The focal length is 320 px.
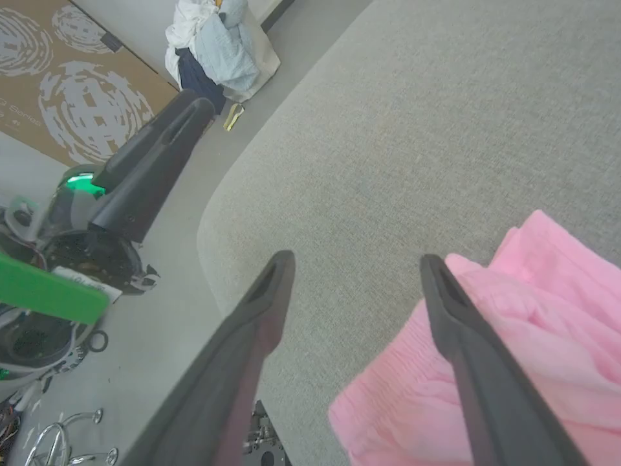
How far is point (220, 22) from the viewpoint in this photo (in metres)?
1.17

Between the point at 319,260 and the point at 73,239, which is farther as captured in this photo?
the point at 319,260

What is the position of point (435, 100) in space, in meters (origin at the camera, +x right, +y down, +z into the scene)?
(0.107, -0.113, 0.261)

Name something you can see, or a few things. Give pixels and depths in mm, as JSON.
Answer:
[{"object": "garment", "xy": [577, 362], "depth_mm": 131}]

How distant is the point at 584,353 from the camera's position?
0.13 metres

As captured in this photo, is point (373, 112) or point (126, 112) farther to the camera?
point (126, 112)

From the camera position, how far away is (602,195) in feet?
0.50

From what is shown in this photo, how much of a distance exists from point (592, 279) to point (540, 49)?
0.594ft

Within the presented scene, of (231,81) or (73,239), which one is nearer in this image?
(73,239)

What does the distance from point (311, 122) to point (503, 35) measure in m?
0.21

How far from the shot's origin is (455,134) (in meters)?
0.23

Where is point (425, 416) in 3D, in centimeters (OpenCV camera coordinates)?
(6.2, 10.0, 16.7)

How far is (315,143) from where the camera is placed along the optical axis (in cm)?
35.2

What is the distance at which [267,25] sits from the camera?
1688 millimetres

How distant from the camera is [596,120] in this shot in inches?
6.65

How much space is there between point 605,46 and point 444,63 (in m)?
0.12

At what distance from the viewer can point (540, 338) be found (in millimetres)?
142

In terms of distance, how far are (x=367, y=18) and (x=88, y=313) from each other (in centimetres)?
45.6
